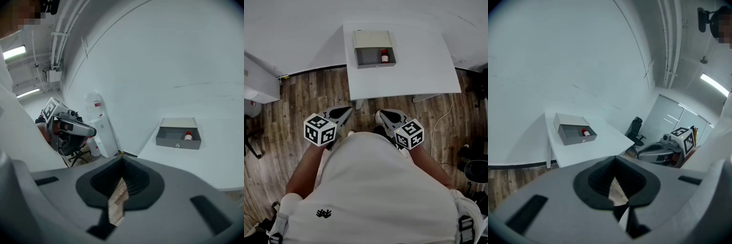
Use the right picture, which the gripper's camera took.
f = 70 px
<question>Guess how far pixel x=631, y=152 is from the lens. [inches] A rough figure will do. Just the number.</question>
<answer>90</answer>
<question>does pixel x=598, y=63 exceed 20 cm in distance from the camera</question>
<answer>yes</answer>
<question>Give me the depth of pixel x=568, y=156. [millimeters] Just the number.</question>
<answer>279</answer>
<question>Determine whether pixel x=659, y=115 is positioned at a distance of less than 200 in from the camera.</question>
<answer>yes</answer>
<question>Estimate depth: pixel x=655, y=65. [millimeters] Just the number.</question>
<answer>1515</answer>
